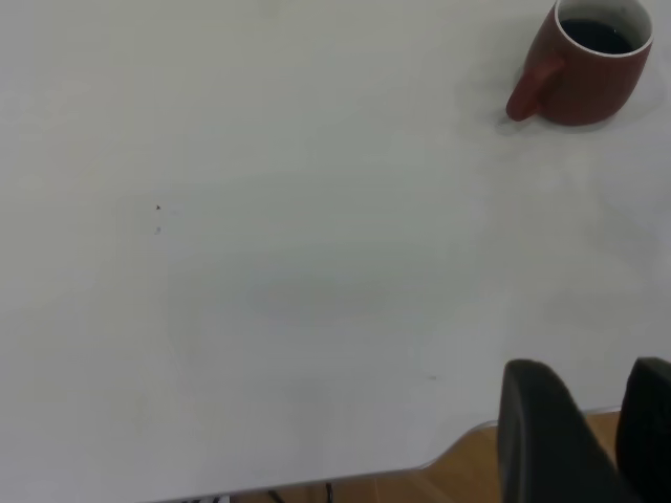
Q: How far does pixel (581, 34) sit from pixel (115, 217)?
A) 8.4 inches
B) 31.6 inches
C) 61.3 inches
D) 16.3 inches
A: D
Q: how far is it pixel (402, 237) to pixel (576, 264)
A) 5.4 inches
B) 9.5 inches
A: A
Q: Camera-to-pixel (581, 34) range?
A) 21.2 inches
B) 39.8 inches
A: A
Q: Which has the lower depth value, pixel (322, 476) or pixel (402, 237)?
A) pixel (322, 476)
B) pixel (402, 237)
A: A
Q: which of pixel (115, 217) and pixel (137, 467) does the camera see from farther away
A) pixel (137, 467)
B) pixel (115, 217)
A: B
